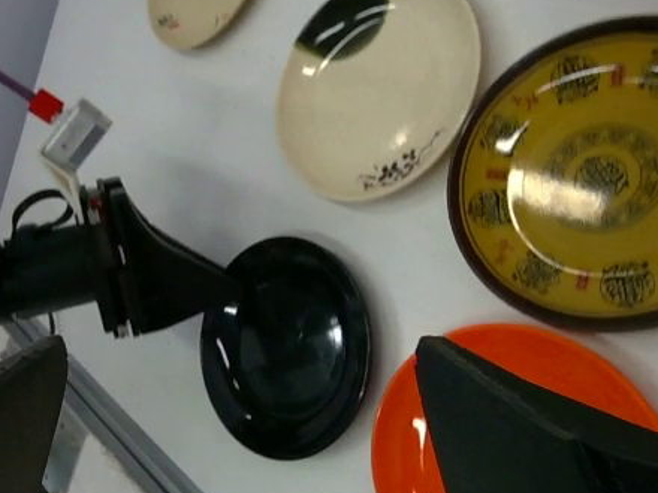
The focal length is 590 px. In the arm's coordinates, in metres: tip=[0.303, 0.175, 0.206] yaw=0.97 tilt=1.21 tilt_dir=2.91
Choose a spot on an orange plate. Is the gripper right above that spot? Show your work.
Orange plate: pixel (414, 477)
Going straight down, the gripper lands at: (527, 365)
Gap right in the picture ≈ -0.065 m
Gap up in the picture ≈ -0.059 m
Picture right, in the arm's axes = (cos(yaw), sin(yaw)) = (cos(0.97), sin(0.97)) = (0.565, 0.825)
Picture up, in the arm's axes = (-sin(yaw), cos(yaw)) = (-0.825, 0.565)
Move = gap right × picture right + gap up × picture up = -0.065 × (0.565, 0.825) + (-0.059) × (-0.825, 0.565) = (0.012, -0.087) m
New position = tip + move = (0.303, 0.175) + (0.012, -0.087) = (0.315, 0.088) m
Length of the move = √(0.012² + (-0.087)²) = 0.088 m
Lined up (within 0.02 m)? 0.088 ≥ 0.02, so no
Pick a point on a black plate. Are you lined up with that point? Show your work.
Black plate: pixel (289, 347)
Going straight down, the gripper lands at: (527, 365)
Gap right in the picture ≈ -0.153 m
Gap up in the picture ≈ 0.018 m
Picture right, in the arm's axes = (cos(yaw), sin(yaw)) = (cos(0.97), sin(0.97)) = (0.565, 0.825)
Picture up, in the arm's axes = (-sin(yaw), cos(yaw)) = (-0.825, 0.565)
Move = gap right × picture right + gap up × picture up = -0.153 × (0.565, 0.825) + 0.018 × (-0.825, 0.565) = (-0.101, -0.116) m
New position = tip + move = (0.303, 0.175) + (-0.101, -0.116) = (0.202, 0.059) m
Length of the move = √((-0.101)² + (-0.116)²) = 0.154 m
Lined up (within 0.02 m)? 0.154 ≥ 0.02, so no
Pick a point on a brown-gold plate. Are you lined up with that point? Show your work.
Brown-gold plate: pixel (591, 171)
Going straight down, the gripper lands at: (527, 365)
Gap right in the picture ≈ 0.043 m
Gap up in the picture ≈ 0.093 m
Picture right, in the arm's axes = (cos(yaw), sin(yaw)) = (cos(0.97), sin(0.97)) = (0.565, 0.825)
Picture up, in the arm's axes = (-sin(yaw), cos(yaw)) = (-0.825, 0.565)
Move = gap right × picture right + gap up × picture up = 0.043 × (0.565, 0.825) + 0.093 × (-0.825, 0.565) = (-0.052, 0.088) m
New position = tip + move = (0.303, 0.175) + (-0.052, 0.088) = (0.251, 0.263) m
Length of the move = √((-0.052)² + 0.088²) = 0.102 m
Lined up (within 0.02 m)? 0.102 ≥ 0.02, so no
